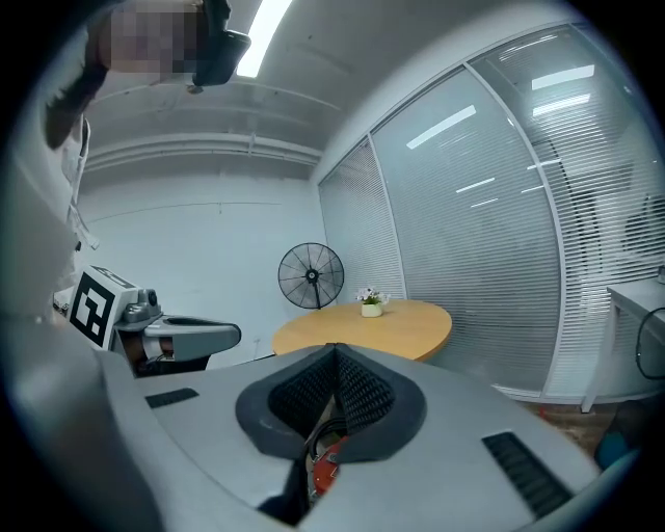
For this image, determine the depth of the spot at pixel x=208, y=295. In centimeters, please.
149.9 cm

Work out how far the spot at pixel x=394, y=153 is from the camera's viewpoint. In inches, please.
45.5 in

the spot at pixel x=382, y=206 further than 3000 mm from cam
no

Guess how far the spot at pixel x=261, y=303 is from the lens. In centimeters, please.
180.2 cm

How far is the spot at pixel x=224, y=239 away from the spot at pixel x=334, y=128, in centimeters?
206.3 cm

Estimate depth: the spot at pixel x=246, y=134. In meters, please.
1.416 m

